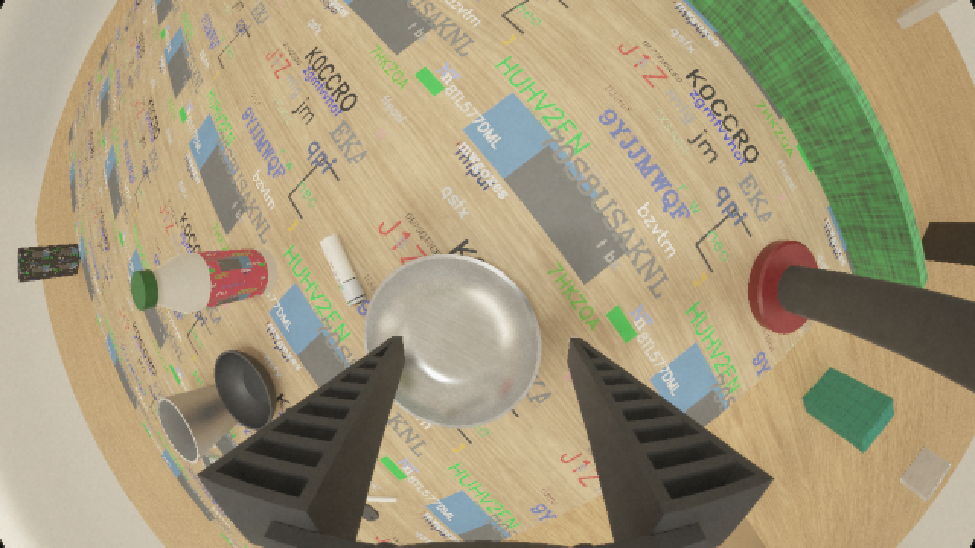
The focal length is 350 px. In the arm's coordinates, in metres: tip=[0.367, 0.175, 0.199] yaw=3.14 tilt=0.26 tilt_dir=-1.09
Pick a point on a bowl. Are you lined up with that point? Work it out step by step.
Bowl: pixel (456, 338)
Spot straight below the gripper: (506, 299)
Gap right in the image ~ -0.043 m
Gap up in the image ~ -0.038 m
Image right, in the arm's axes = (cos(yaw), sin(yaw)) = (cos(3.14), sin(3.14)) = (-1.000, 0.002)
Image up, in the arm's axes = (-sin(yaw), cos(yaw)) = (-0.002, -1.000)
Move = gap right * image right + gap up * image up = -0.043 * (-1.000, 0.002) + (-0.038) * (-0.002, -1.000) = (0.043, 0.038) m
Goal = tip + move = (0.367, 0.175) + (0.043, 0.038) = (0.410, 0.213) m
Distance to move = sqrt(0.043**2 + 0.038**2) = 0.057 m
Lined up (within 0.02 m)? 0.057 >= 0.02, so no
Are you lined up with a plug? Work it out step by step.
Plug: pixel (381, 500)
Spot straight below the gripper: (506, 299)
Gap right in the image ~ -0.136 m
Gap up in the image ~ -0.241 m
Image right, in the arm's axes = (cos(yaw), sin(yaw)) = (cos(3.14), sin(3.14)) = (-1.000, 0.002)
Image up, in the arm's axes = (-sin(yaw), cos(yaw)) = (-0.002, -1.000)
Move = gap right * image right + gap up * image up = -0.136 * (-1.000, 0.002) + (-0.241) * (-0.002, -1.000) = (0.136, 0.241) m
Goal = tip + move = (0.367, 0.175) + (0.136, 0.241) = (0.503, 0.416) m
Distance to move = sqrt(0.136**2 + 0.241**2) = 0.277 m
Lined up (within 0.02 m)? 0.277 >= 0.02, so no
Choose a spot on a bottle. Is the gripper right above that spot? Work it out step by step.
Bottle: pixel (204, 280)
Spot straight below the gripper: (506, 299)
Gap right in the image ~ -0.237 m
Gap up in the image ~ 0.019 m
Image right, in the arm's axes = (cos(yaw), sin(yaw)) = (cos(3.14), sin(3.14)) = (-1.000, 0.002)
Image up, in the arm's axes = (-sin(yaw), cos(yaw)) = (-0.002, -1.000)
Move = gap right * image right + gap up * image up = -0.237 * (-1.000, 0.002) + 0.019 * (-0.002, -1.000) = (0.237, -0.019) m
Goal = tip + move = (0.367, 0.175) + (0.237, -0.019) = (0.604, 0.156) m
Distance to move = sqrt(0.237**2 + (-0.019)**2) = 0.238 m
Lined up (within 0.02 m)? 0.238 >= 0.02, so no
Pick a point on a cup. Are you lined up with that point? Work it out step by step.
Cup: pixel (200, 419)
Spot straight below the gripper: (506, 299)
Gap right in the image ~ -0.333 m
Gap up in the image ~ -0.146 m
Image right, in the arm's axes = (cos(yaw), sin(yaw)) = (cos(3.14), sin(3.14)) = (-1.000, 0.002)
Image up, in the arm's axes = (-sin(yaw), cos(yaw)) = (-0.002, -1.000)
Move = gap right * image right + gap up * image up = -0.333 * (-1.000, 0.002) + (-0.146) * (-0.002, -1.000) = (0.333, 0.145) m
Goal = tip + move = (0.367, 0.175) + (0.333, 0.145) = (0.700, 0.320) m
Distance to move = sqrt(0.333**2 + 0.145**2) = 0.363 m
Lined up (within 0.02 m)? 0.363 >= 0.02, so no
